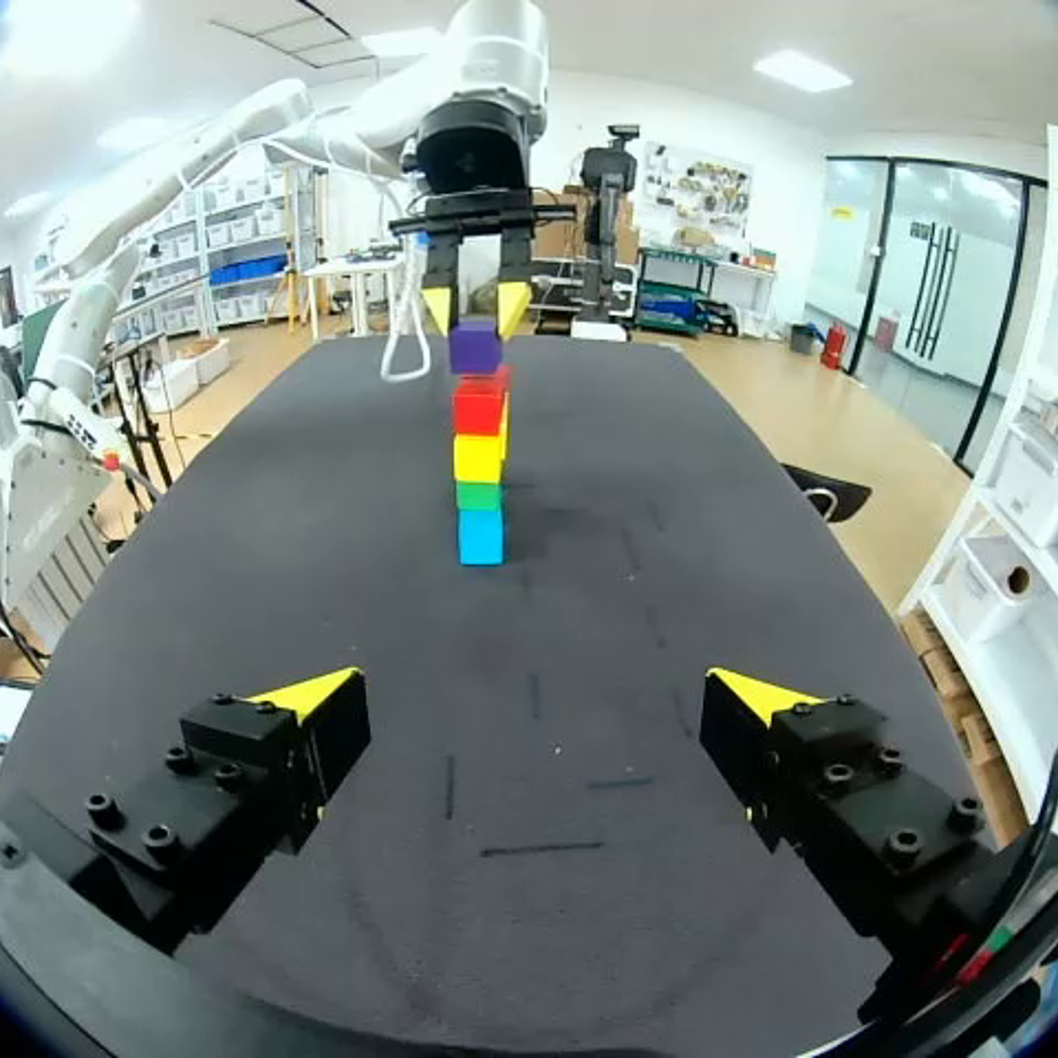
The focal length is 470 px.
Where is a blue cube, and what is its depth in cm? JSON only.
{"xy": [481, 527], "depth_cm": 32.3}
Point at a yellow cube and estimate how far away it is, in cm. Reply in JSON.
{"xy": [477, 452], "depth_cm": 30.3}
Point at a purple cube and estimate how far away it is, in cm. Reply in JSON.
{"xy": [477, 347], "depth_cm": 28.0}
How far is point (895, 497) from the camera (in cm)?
207.6
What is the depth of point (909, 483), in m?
2.210
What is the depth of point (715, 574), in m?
0.343
